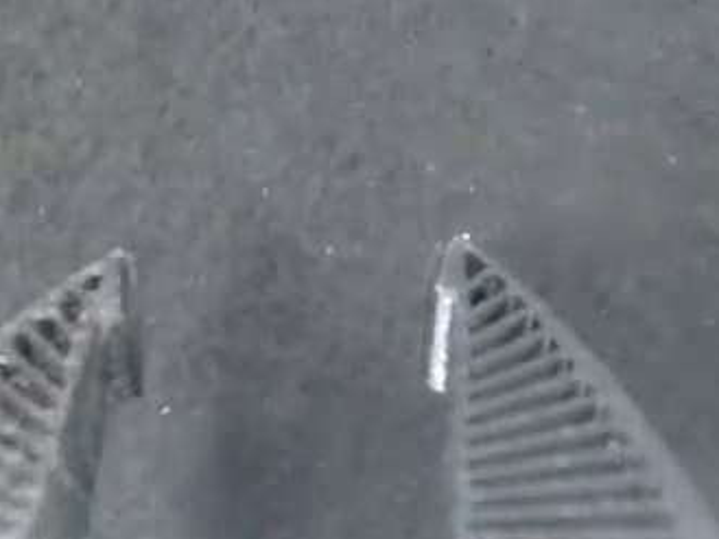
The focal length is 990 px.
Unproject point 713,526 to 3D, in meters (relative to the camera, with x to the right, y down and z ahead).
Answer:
(0.030, 0.022, 0.094)

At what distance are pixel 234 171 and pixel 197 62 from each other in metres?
0.019

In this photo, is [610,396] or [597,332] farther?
[597,332]

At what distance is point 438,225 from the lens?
0.155 m

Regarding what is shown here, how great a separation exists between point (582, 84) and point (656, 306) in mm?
36

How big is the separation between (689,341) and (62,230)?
0.096m

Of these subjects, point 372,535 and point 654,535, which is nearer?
point 654,535

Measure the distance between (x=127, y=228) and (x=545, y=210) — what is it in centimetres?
6.4

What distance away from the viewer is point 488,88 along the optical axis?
0.160 meters

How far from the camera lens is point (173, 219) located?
0.148m

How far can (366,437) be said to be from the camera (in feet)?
0.486

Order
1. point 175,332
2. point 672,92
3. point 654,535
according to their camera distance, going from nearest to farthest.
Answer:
point 654,535 < point 175,332 < point 672,92

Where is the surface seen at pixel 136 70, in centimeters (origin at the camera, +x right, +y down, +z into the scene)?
(-3.5, -3.1, 15.0)

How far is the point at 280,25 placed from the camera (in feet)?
0.511

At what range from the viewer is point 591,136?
0.162 m

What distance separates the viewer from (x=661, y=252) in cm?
16.1

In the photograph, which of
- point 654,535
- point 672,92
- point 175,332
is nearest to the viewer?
point 654,535

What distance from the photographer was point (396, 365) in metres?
0.151

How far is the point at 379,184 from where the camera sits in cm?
15.5

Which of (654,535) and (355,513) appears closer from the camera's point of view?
(654,535)

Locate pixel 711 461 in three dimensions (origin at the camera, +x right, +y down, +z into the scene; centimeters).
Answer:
(5.1, 2.7, 15.7)

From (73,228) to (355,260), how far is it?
0.141ft
